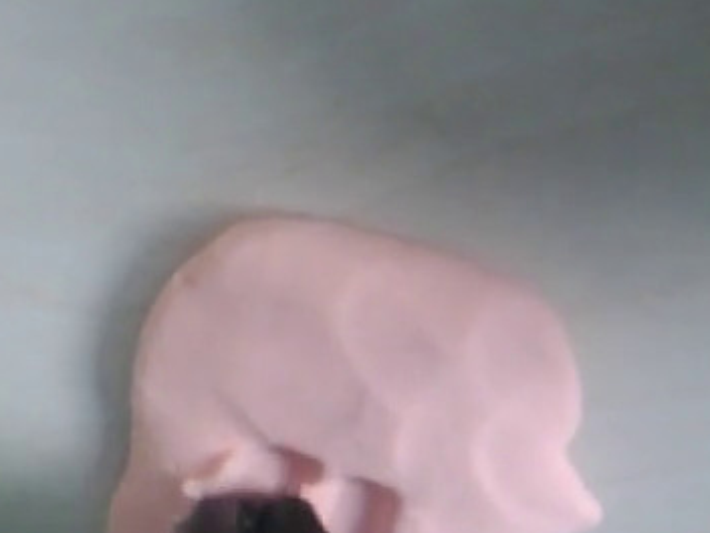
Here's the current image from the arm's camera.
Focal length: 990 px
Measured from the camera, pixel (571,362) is 4.7 inches away.
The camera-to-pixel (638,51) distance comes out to 4.3 inches.
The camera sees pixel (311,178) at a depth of 4.4 inches.
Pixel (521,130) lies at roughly 4.4 inches from the camera.
